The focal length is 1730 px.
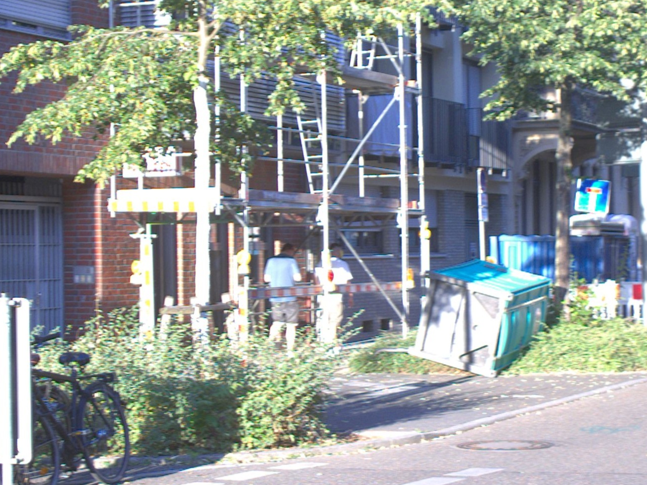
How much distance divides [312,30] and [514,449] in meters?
3.86

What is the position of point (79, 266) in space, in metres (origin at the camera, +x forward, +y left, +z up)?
(23.73, 3.36, -0.33)

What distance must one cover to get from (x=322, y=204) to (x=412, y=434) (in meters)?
10.3

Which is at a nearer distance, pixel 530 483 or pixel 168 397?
pixel 530 483

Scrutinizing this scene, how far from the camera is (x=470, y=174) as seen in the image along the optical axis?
116 feet

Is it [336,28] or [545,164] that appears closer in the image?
[336,28]

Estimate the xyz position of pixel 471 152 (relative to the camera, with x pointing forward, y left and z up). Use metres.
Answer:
(34.21, -2.92, 1.77)

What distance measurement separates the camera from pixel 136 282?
24.0m

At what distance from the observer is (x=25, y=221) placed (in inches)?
958

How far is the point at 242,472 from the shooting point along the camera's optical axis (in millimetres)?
12686

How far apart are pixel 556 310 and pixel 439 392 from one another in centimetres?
405

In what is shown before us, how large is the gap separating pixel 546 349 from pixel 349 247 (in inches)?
175

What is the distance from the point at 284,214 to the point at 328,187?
52.1 inches

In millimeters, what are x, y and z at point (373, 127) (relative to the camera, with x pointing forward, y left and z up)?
(30269, -876, 2002)

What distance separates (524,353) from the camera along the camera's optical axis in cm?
2252

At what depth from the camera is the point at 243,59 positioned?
14925mm

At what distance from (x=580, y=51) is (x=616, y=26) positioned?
68 cm

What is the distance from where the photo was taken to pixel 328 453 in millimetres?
13508

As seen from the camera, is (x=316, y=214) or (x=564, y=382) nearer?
(x=564, y=382)

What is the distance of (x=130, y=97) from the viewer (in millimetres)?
14433

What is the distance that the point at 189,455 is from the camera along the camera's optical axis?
43.7 feet

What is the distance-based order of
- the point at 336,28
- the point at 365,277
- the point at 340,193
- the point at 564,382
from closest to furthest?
the point at 336,28, the point at 564,382, the point at 365,277, the point at 340,193

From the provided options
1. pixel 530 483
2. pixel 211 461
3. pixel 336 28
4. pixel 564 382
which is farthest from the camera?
pixel 564 382
